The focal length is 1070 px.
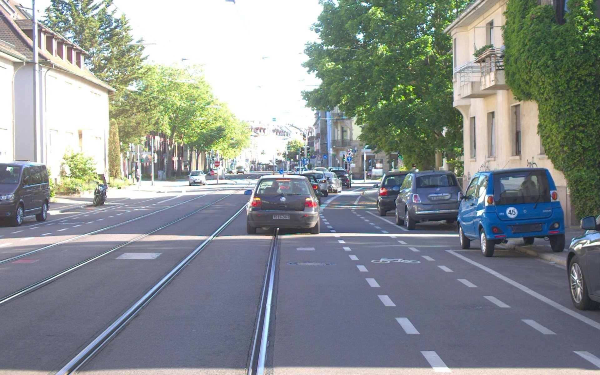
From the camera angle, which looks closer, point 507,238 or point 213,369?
point 213,369

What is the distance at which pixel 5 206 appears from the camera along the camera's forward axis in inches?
1260

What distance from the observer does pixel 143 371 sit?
8.18 meters

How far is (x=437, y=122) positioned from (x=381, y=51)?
484cm

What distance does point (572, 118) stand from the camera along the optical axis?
85.8 ft

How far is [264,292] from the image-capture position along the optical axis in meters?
13.5

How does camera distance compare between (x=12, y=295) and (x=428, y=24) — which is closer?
(x=12, y=295)

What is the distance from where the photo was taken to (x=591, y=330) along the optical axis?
34.5 ft

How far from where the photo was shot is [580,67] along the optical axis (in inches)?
1014

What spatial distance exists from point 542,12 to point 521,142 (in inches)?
270

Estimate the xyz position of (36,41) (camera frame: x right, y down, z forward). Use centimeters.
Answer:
(-1486, -803, 6077)

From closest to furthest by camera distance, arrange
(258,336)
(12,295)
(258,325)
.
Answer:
(258,336) < (258,325) < (12,295)

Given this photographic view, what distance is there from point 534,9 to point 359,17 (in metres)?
18.5

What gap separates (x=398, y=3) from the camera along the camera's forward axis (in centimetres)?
4485

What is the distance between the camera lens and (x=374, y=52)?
45.5 meters

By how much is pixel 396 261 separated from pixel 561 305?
219 inches

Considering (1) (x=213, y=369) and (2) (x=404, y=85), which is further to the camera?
(2) (x=404, y=85)

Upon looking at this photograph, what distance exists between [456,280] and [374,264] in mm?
2480

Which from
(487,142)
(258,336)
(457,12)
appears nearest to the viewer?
(258,336)

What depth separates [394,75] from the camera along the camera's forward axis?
43967mm

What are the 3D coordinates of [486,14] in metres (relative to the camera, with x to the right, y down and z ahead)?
(6.46, -5.77, 36.65)

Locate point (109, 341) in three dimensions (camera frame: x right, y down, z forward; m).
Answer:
(-1.72, 1.43, 9.80)

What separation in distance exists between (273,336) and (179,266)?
24.3 ft
